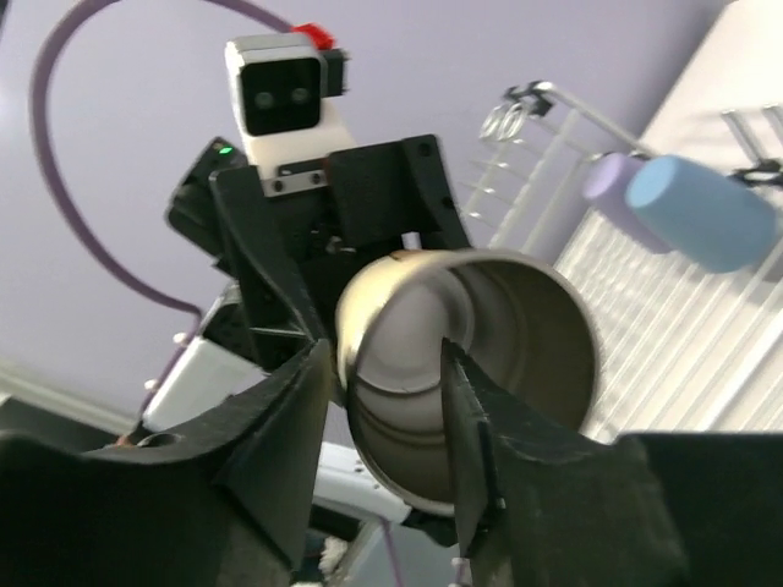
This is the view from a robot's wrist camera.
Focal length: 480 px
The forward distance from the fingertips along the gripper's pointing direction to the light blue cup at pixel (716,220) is 0.218 meters.
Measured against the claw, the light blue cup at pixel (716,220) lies right.
